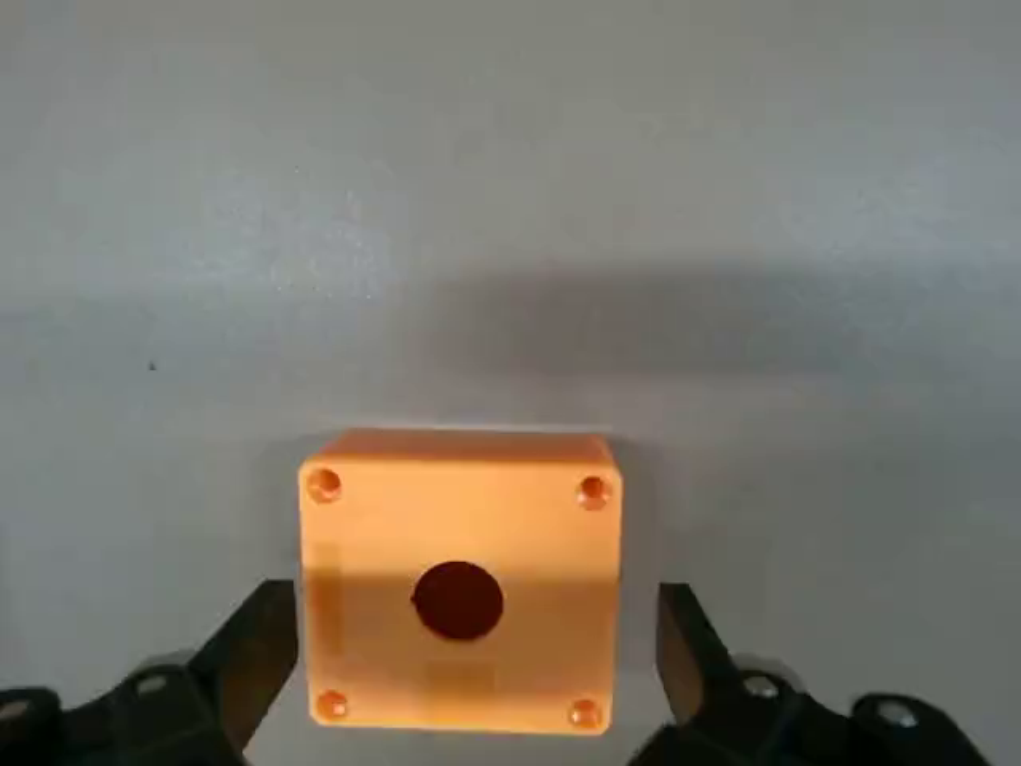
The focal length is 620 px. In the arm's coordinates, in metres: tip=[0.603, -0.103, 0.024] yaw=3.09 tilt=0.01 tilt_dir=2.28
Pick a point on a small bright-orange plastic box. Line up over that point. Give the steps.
Small bright-orange plastic box: pixel (543, 640)
Spot straight below the gripper: (480, 592)
Gap right in the picture ≈ 0.016 m
Gap up in the picture ≈ -0.010 m
Picture right, in the arm's axes = (cos(yaw), sin(yaw)) = (cos(3.09), sin(3.09)) = (-0.999, 0.052)
Picture up, in the arm's axes = (-sin(yaw), cos(yaw)) = (-0.052, -0.999)
Move = gap right * picture right + gap up * picture up = 0.016 * (-0.999, 0.052) + (-0.010) * (-0.052, -0.999) = (-0.015, 0.011) m
Goal = tip + move = (0.603, -0.103) + (-0.015, 0.011) = (0.588, -0.092) m
Distance to move = sqrt((-0.015)^2 + 0.011^2) = 0.019 m
Lined up to begin with (within 0.02 m)? 0.019 < 0.02, so yes
